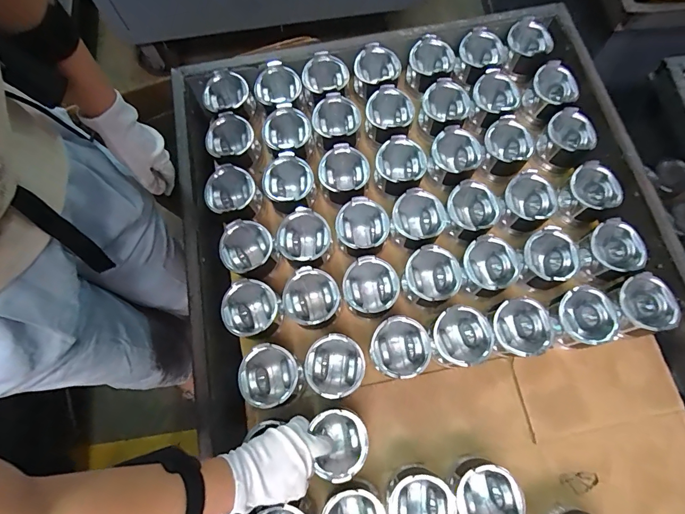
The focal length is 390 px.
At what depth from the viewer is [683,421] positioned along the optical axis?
574 millimetres

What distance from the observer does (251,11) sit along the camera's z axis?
131.3 centimetres

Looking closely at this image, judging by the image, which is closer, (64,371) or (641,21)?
(64,371)

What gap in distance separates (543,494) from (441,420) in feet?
0.543

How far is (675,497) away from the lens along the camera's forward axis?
0.539 meters

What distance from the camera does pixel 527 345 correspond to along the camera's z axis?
1.901ft

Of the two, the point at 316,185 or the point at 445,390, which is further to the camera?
the point at 316,185

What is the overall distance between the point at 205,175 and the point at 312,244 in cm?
22.4

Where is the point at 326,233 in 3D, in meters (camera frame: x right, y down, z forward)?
(-0.024, -0.037, 0.603)

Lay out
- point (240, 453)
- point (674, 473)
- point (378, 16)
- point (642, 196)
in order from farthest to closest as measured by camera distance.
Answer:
point (378, 16) > point (642, 196) > point (674, 473) > point (240, 453)

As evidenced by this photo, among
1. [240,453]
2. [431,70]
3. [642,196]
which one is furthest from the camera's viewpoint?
[431,70]

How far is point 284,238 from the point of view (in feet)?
1.976

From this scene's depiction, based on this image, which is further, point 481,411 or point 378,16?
point 378,16

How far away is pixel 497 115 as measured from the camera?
2.150 feet

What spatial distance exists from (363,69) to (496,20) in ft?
0.875

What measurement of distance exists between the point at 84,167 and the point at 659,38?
1.074 meters

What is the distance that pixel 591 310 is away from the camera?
0.579 m

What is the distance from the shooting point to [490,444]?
0.560 meters

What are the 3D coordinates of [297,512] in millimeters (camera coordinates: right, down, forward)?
(-55, 314, 477)

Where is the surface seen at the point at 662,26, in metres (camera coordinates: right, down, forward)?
(0.610, -0.437, 0.742)

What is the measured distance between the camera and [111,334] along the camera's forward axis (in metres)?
0.609

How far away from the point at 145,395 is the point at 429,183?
3.219 feet

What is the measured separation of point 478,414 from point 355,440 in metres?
0.193
